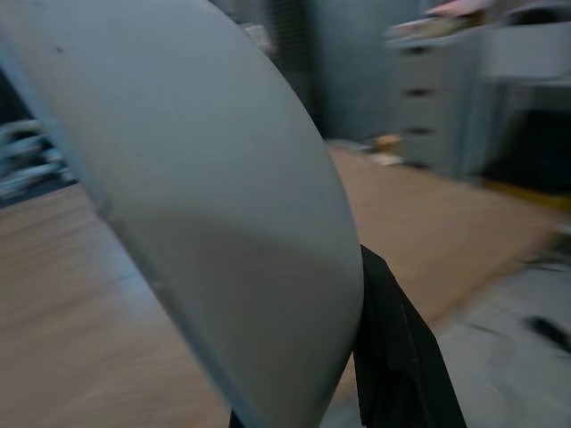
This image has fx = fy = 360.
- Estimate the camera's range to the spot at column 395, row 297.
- 75 mm from the camera.
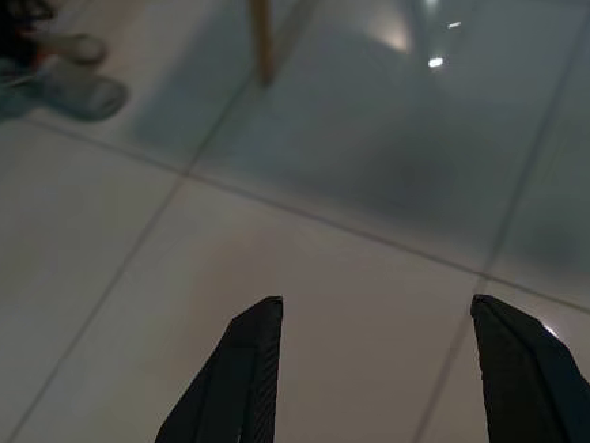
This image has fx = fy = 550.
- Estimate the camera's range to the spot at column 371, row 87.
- 1004 mm from the camera.
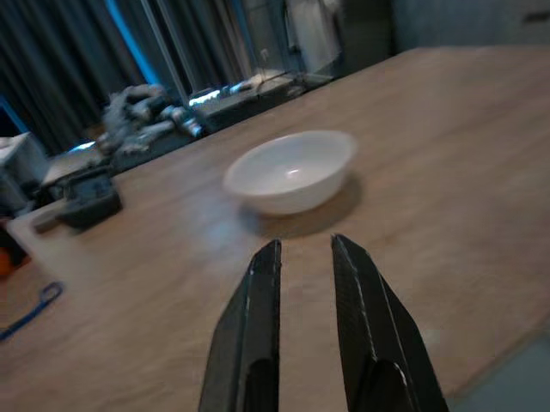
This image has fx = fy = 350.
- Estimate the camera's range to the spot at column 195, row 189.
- 491 mm from the camera.
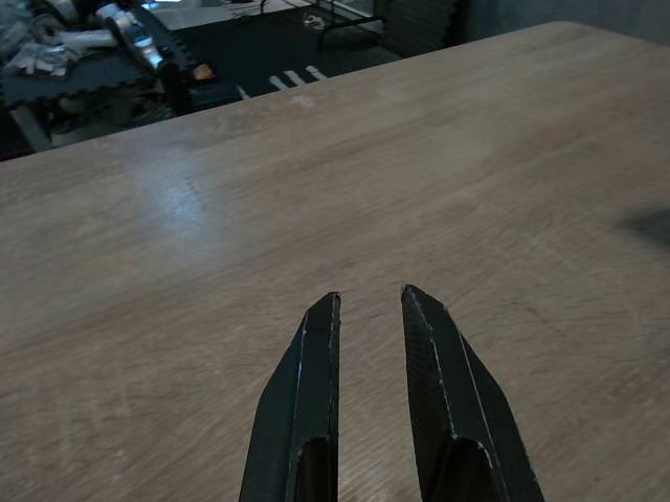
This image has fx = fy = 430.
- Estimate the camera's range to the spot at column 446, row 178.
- 363 mm from the camera.
